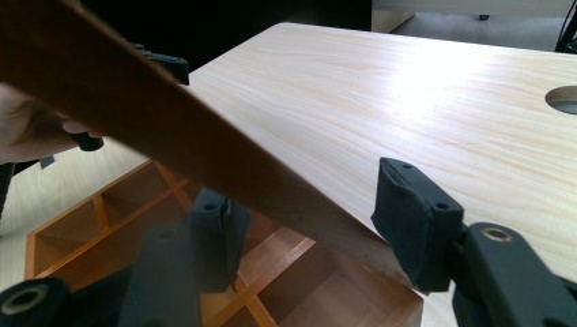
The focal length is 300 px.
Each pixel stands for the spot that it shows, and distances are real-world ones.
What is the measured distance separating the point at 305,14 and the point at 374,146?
1.031 m

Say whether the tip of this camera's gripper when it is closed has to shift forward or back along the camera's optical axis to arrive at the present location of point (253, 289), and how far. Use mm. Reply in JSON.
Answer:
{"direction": "forward", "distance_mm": 63}

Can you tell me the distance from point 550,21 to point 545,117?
88.18 inches

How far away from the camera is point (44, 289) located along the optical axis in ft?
0.177

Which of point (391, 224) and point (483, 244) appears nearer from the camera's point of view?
point (483, 244)

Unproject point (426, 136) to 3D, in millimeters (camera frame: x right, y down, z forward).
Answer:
(140, -26, 297)

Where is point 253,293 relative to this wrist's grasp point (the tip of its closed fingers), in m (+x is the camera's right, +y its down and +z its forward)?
(-0.029, 0.070, 0.061)

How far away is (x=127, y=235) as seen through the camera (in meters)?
0.246

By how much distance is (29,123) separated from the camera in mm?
308

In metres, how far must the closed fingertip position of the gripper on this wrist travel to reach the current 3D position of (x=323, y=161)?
0.201

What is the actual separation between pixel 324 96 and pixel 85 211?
1.001 ft

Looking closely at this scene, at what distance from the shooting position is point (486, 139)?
274mm

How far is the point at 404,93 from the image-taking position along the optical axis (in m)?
0.359

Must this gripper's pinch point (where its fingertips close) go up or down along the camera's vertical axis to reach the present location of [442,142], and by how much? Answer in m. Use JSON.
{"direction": "up", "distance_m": 0.027}

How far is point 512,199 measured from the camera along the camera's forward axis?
0.740 feet

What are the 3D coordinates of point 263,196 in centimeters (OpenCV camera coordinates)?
(-0.5, 0.7, 6.2)

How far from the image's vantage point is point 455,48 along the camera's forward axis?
1.322 feet

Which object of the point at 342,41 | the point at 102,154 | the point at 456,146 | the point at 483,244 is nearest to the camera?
the point at 483,244

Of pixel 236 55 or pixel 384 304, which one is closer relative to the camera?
pixel 384 304

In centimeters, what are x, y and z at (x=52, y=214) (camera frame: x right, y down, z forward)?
(-29.5, 6.4, 36.8)

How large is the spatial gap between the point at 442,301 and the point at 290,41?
0.516 meters

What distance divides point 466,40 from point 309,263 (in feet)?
7.434

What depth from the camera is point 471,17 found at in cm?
215.4

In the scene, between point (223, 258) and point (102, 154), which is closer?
point (223, 258)

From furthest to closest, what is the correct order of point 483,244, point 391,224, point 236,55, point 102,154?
point 236,55 > point 102,154 > point 391,224 > point 483,244

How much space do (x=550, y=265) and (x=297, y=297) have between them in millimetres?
165

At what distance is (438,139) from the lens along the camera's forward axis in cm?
29.0
